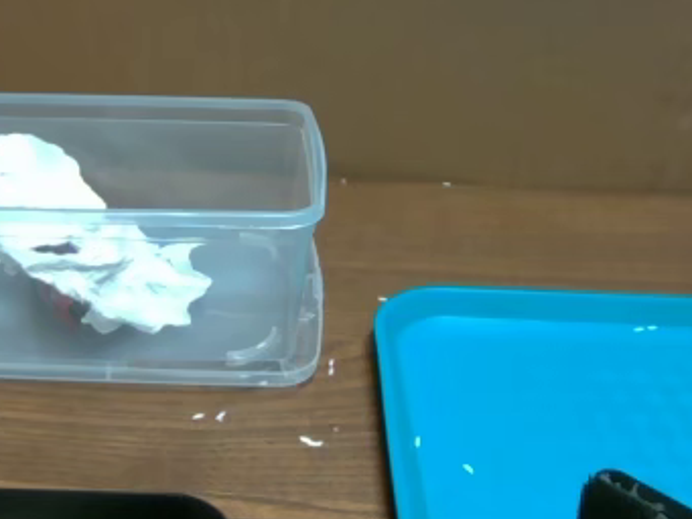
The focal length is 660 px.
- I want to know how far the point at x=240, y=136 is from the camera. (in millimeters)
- Approximately 462 mm.
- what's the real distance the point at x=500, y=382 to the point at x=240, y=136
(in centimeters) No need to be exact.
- Approximately 24 cm.
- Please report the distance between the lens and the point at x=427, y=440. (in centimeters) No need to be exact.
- Approximately 33 cm.
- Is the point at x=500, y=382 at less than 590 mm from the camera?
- Yes.
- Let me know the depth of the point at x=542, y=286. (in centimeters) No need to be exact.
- Approximately 48 cm.
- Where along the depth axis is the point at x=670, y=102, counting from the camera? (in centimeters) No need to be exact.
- Approximately 60 cm.
